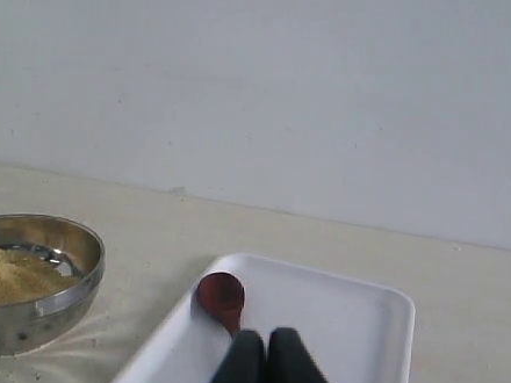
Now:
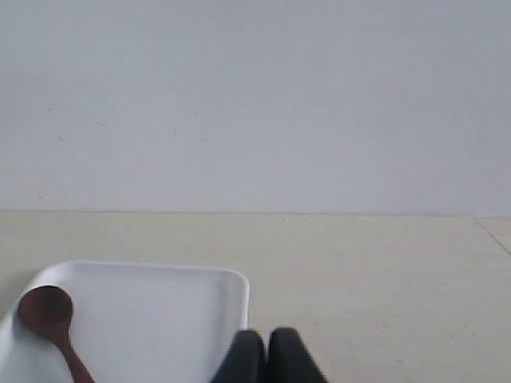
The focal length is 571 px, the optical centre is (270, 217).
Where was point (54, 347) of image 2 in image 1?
[225, 331]
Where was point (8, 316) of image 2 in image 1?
[188, 294]
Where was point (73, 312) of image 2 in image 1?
[244, 302]
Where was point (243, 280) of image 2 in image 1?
[409, 304]
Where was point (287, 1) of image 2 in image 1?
[501, 23]
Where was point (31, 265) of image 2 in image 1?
[209, 251]
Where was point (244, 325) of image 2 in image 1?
[407, 349]
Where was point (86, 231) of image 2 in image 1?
[259, 227]
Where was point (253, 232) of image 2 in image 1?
[421, 256]
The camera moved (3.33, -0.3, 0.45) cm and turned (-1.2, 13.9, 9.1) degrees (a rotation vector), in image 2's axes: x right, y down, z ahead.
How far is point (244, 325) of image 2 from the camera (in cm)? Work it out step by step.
In image 1: (407, 349)
Lens distortion: small
With the camera's turn undone = (407, 349) rotated by (1.2, -13.9, -9.1) degrees = (284, 321)
Shift in x = 284 − 244 = 40 px
Pixels from centre = 284 − 270 = 14 px
Depth = (focal length × move right − pixels from centre × move ahead) / shift = (571 × 3.33 − 14 × 0.45) / 40 = (1901.43 − 6.3) / 40 = 1895.13 / 40 = 47.4 cm
